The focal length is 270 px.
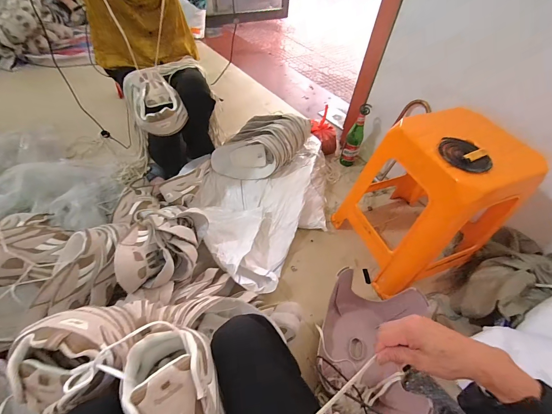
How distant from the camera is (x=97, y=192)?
3.450ft

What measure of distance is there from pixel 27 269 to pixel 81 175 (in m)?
0.501

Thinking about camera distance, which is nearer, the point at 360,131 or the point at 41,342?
the point at 41,342

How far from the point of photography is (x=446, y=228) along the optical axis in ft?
2.175

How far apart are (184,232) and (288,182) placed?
1.540ft

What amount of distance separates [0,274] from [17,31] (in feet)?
6.621

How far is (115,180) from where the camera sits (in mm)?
1114

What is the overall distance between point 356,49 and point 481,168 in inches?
88.12

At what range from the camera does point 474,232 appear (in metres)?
0.914

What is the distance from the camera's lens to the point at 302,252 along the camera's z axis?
99.0cm

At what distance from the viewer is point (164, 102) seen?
84.0 centimetres

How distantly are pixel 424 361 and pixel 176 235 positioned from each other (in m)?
0.645

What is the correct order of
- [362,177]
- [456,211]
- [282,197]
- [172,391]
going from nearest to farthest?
[172,391] < [456,211] < [362,177] < [282,197]

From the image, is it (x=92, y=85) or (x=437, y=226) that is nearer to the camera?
(x=437, y=226)

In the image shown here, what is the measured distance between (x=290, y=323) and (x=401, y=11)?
3.596ft

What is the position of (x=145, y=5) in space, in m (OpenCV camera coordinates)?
(-0.466, -0.718, 0.948)

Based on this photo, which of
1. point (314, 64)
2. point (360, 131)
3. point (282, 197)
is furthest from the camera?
point (314, 64)

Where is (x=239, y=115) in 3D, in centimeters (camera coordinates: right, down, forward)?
(-23.6, -59.3, 172.2)

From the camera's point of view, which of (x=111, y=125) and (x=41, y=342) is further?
(x=111, y=125)

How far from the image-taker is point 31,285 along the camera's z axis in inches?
28.14

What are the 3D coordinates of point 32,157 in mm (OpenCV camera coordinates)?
(-996, -202, 1083)

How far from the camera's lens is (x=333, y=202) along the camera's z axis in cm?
115.7

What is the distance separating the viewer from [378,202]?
118.5cm
